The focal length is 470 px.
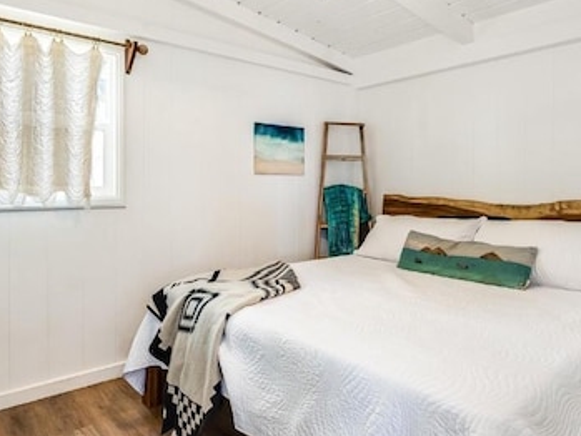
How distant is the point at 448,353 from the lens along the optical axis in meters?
1.49

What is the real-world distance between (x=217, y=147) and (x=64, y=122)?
1.00 metres

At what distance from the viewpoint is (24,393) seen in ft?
8.78

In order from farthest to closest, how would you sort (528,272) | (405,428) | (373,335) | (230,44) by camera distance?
1. (230,44)
2. (528,272)
3. (373,335)
4. (405,428)

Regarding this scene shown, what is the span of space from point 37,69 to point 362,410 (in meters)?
2.35

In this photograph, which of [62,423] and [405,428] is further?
[62,423]

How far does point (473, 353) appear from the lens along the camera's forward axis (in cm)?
148

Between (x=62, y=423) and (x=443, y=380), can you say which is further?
(x=62, y=423)

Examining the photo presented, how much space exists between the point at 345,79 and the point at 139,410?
9.58 ft

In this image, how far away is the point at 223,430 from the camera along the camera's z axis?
235 centimetres

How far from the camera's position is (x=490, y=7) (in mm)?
2894

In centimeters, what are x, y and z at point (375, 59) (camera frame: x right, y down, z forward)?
(73, -135, 386)

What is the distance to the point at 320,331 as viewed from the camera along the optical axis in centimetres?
174

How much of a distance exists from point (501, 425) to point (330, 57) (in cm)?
330

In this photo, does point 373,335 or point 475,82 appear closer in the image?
point 373,335

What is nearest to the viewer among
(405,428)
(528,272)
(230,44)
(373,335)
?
(405,428)

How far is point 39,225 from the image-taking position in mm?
2669

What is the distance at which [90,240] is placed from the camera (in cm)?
285

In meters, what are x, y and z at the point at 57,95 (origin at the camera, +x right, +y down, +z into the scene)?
(-1.27, -0.68, 2.61)

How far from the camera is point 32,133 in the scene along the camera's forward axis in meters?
2.56

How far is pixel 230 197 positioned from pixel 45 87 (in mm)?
1351

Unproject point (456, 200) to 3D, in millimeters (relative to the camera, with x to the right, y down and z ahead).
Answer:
(1204, -133, 3322)

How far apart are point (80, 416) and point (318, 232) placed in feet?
6.76
